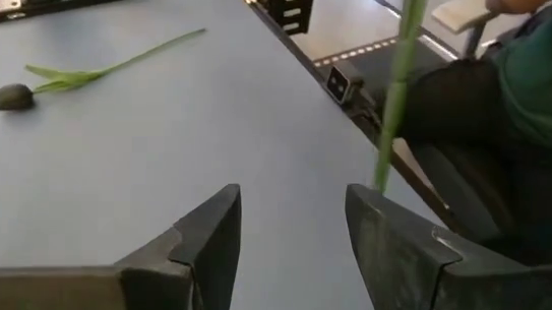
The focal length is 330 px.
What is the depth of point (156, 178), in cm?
39.0
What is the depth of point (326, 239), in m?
0.348
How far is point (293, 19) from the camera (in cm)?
87.8
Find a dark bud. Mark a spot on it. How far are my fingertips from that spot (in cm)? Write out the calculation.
Where the fingertips would meet: pixel (294, 201), depth ~ 11.0 cm
Dark bud: pixel (12, 98), depth ~ 43.1 cm
Ahead = object depth - fingertip depth = 43.1 - 11.0 = 32.1 cm
Right of the fingertips ~ -34.2 cm
Down from the fingertips ~ -7.9 cm
Distance = sqrt(ahead**2 + right**2 + down**2) = sqrt(32.1**2 + (-34.2)**2 + (-7.9)**2) = 47.6 cm
